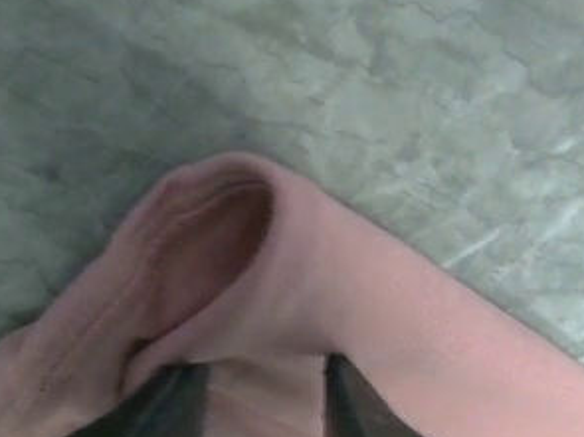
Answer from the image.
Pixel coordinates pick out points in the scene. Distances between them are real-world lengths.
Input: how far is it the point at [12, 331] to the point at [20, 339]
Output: about 0.2 cm
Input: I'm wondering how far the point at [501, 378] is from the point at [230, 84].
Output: about 9.6 cm
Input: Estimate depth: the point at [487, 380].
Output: about 17.7 cm
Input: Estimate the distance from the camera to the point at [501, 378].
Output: about 17.9 cm
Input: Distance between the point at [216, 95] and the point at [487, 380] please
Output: about 9.4 cm
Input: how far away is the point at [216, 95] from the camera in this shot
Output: about 13.2 cm
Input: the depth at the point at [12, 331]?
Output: about 13.5 cm
